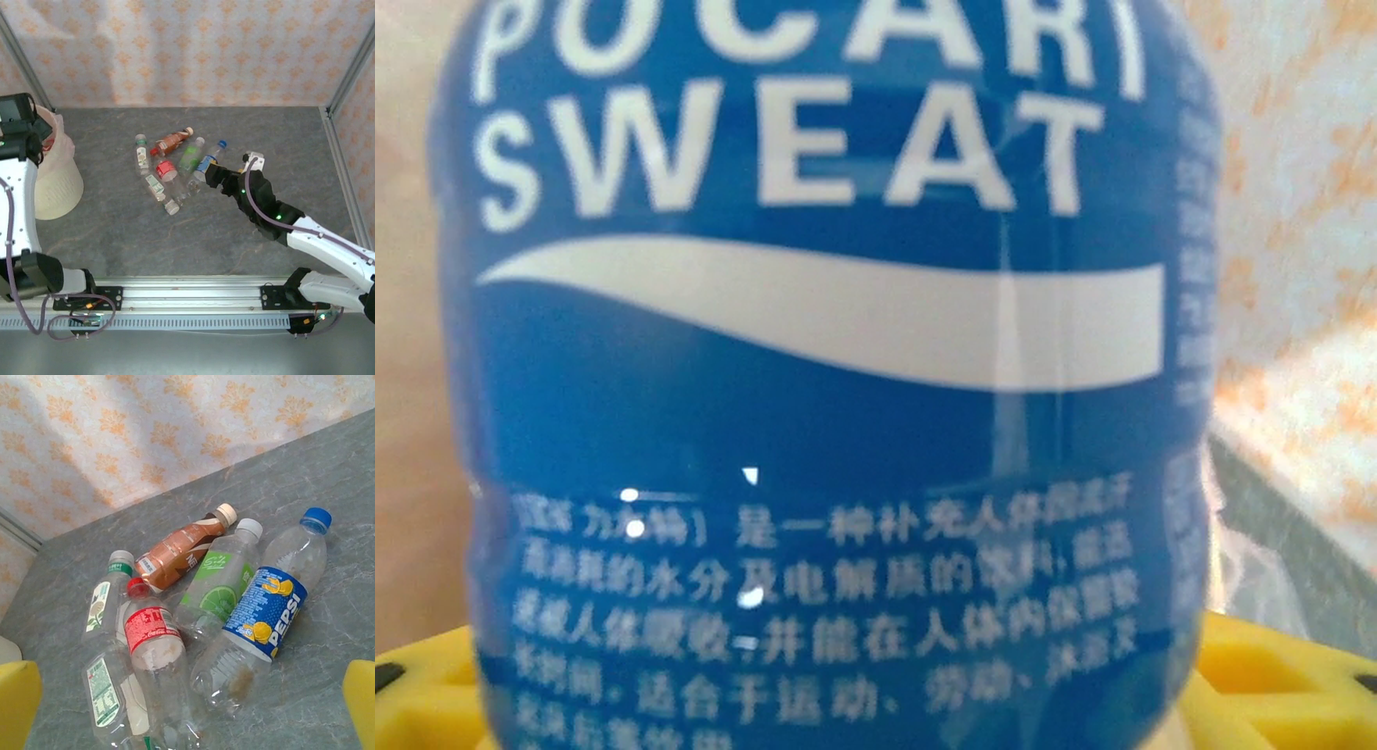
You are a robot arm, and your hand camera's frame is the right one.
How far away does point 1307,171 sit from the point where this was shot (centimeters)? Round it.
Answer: 39 centimeters.
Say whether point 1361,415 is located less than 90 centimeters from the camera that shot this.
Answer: Yes.
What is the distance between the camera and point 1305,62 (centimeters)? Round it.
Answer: 36 centimeters.
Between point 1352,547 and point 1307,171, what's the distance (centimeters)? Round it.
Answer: 32 centimeters.
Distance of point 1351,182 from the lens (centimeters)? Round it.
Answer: 38 centimeters.
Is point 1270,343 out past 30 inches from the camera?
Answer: No.
